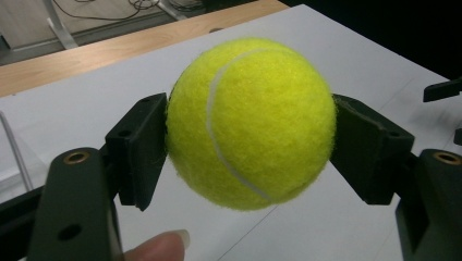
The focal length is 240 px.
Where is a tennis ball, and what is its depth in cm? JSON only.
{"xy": [251, 109], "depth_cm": 7.9}
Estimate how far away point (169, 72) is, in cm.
35.2
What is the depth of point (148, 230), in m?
0.208
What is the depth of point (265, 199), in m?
0.088
